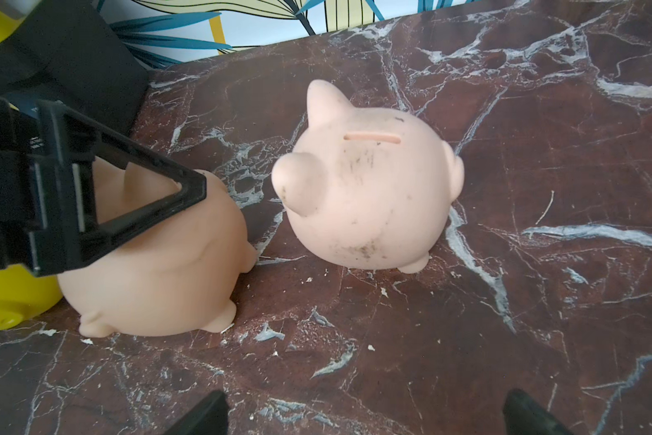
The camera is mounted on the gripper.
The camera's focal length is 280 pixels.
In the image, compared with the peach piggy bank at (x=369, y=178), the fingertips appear lower.
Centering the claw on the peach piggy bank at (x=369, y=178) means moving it 2 millimeters right and 50 millimeters up.
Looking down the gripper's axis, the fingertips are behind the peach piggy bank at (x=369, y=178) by 87 millimeters.
